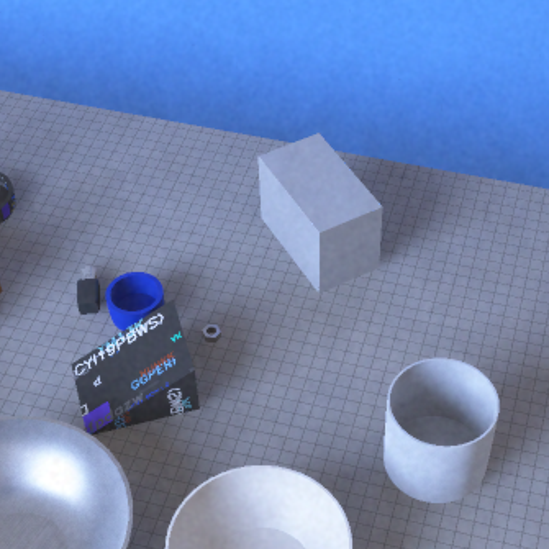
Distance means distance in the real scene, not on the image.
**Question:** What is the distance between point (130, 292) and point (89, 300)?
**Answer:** 35 millimeters.

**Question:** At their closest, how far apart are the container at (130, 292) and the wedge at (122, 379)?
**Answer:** 13 millimeters.

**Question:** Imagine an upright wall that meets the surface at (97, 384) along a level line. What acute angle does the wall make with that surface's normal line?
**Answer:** 29°.

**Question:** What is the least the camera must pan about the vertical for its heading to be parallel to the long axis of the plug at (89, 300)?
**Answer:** 3°.

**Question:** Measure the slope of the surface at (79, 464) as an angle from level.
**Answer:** 54°.

